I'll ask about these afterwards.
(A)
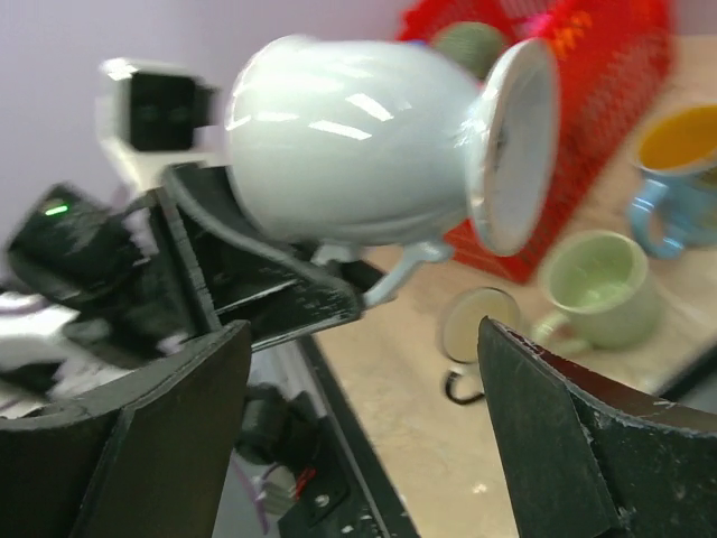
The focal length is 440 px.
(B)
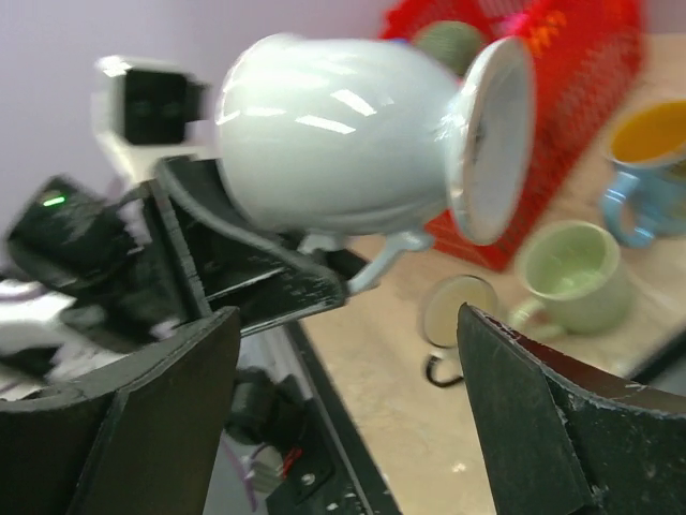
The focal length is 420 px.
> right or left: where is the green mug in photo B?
right
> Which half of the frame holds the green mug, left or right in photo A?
right
